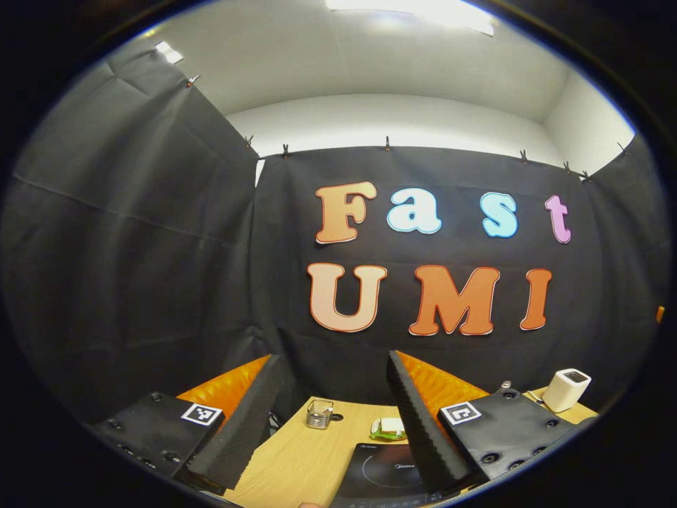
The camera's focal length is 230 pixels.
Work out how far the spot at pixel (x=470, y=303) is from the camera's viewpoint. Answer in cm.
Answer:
~74.5 centimeters
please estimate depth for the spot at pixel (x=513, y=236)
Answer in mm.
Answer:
~767 millimeters
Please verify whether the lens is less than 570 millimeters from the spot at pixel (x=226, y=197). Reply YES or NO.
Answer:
NO
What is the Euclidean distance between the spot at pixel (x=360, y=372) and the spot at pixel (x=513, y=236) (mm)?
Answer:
~940 millimeters
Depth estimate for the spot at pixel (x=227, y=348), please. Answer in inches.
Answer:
~32.8 inches
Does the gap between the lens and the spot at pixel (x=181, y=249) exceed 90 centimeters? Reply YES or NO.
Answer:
NO
